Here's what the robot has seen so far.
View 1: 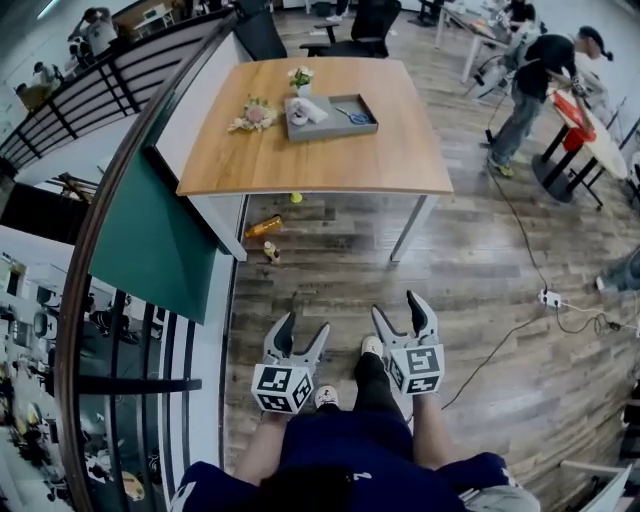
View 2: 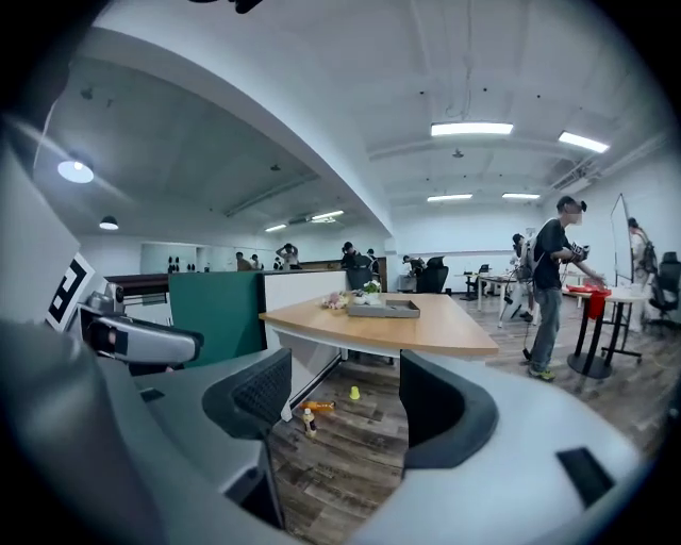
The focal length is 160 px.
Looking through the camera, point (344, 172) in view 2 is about 6 feet away.
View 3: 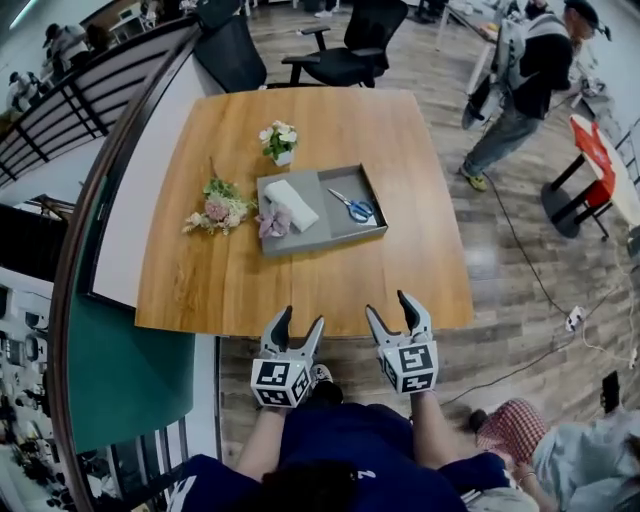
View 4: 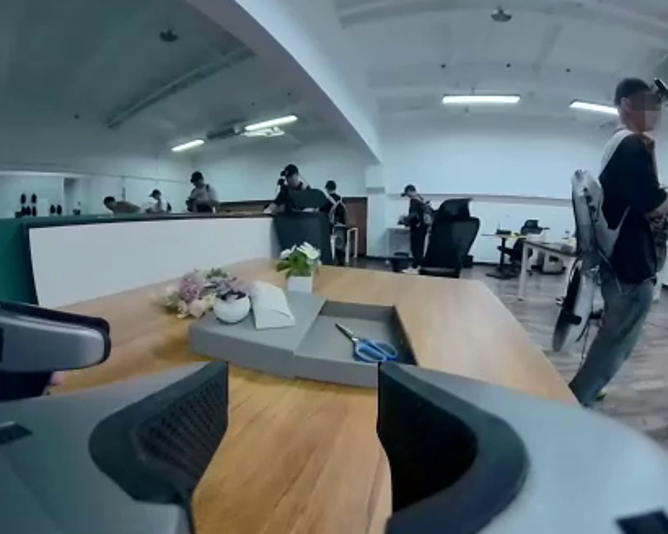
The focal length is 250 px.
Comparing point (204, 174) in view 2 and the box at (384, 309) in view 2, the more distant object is point (204, 174) in view 2.
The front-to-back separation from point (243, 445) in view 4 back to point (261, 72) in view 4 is 10 feet.
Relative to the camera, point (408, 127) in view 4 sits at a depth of 15 feet.
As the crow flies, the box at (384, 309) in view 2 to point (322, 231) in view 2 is 19 feet.
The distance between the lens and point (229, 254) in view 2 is 18 feet.
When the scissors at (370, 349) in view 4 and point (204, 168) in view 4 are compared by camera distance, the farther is point (204, 168) in view 4.
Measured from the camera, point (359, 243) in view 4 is 17 feet away.
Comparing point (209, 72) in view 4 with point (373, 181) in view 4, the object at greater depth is point (373, 181) in view 4.
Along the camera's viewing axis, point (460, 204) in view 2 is 14 feet out.
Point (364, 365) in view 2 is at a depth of 5 feet.
